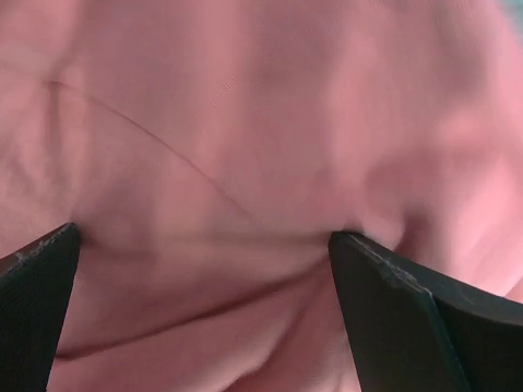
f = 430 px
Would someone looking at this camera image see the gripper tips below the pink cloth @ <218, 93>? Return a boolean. true
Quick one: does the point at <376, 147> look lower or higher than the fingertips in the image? higher
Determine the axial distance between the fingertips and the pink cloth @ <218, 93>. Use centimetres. 2.1
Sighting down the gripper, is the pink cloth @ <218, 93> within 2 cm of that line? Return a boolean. false
